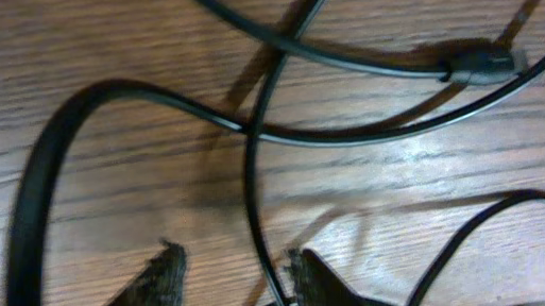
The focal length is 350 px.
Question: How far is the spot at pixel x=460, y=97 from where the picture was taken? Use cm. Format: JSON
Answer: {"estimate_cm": 10.9}

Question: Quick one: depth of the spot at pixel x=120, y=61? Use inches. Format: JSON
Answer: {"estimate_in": 3.1}

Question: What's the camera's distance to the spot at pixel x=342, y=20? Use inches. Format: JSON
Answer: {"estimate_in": 3.5}

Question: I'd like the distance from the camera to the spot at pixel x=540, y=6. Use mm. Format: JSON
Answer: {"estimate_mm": 103}

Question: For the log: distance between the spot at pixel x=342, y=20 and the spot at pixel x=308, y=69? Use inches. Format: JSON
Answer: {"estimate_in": 0.6}

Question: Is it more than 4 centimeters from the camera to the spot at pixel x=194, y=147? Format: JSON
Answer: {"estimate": true}

